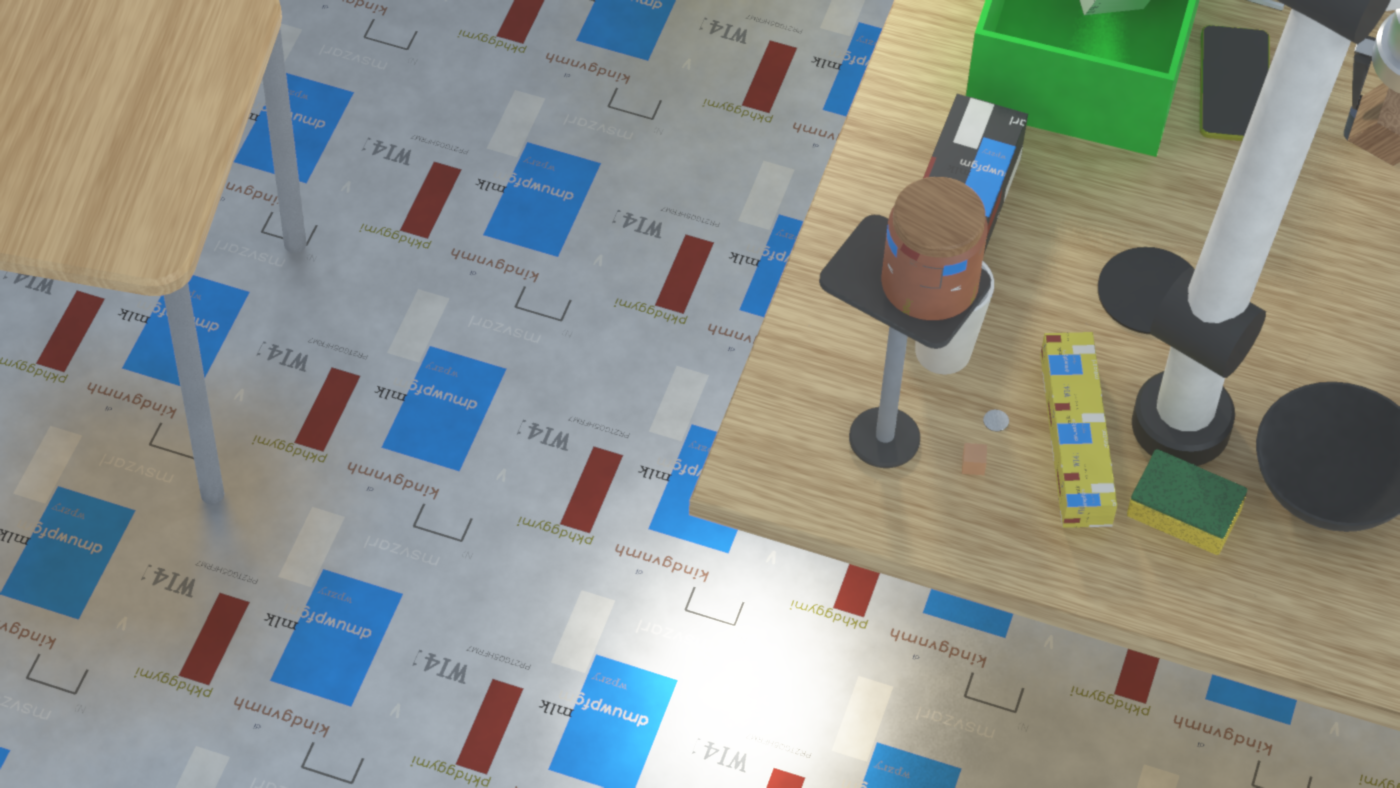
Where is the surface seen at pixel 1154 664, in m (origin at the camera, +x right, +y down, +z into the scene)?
(0.527, 0.313, 3.824)

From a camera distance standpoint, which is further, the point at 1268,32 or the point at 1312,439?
the point at 1268,32

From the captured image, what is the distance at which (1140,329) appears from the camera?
3.188 metres

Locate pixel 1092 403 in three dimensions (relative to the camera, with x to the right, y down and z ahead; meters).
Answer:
(0.368, 0.009, 3.097)

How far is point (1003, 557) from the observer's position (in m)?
3.043

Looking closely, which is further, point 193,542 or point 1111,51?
point 193,542

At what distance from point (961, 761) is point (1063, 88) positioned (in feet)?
2.839

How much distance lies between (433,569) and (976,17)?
37.84 inches

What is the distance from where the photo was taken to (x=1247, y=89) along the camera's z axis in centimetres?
335.5

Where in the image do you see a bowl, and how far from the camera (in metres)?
(1333, 455), 3.111 metres

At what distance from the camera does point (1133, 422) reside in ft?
10.219

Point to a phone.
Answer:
(1231, 79)

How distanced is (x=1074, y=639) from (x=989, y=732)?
0.163 meters

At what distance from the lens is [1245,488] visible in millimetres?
3050

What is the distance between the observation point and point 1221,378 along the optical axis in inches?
119.25

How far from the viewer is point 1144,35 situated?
3399 millimetres

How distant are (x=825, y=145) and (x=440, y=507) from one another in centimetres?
73.0

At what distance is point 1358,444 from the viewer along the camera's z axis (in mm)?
3110
